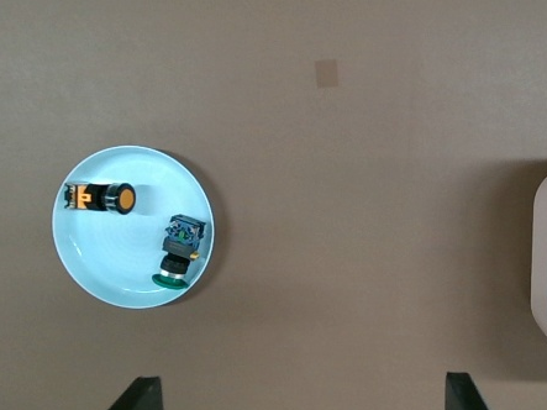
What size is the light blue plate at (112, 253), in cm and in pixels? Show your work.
Real span: about 18.5 cm
Opposite edges: (132, 146), (132, 308)
Apparent span = 308 - 146 = 162 px
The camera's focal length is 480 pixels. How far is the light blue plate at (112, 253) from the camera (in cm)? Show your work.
Depth = focal length * real span / apparent span = 480 * 18.5 / 162 = 54.8 cm
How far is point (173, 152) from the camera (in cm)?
54.5
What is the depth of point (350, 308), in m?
0.555
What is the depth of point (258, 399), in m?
0.572
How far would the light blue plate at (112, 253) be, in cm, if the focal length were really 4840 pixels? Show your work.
Depth = focal length * real span / apparent span = 4840 * 18.5 / 162 = 552.7 cm
